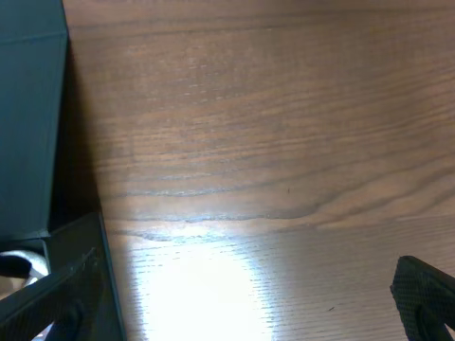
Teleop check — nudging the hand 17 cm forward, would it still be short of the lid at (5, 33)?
Yep.
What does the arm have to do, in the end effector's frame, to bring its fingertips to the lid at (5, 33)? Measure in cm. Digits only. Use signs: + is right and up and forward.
[-22.1, 6.9, 23.0]
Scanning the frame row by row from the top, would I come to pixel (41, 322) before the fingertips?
Nope.
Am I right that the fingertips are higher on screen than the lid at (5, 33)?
Nope.
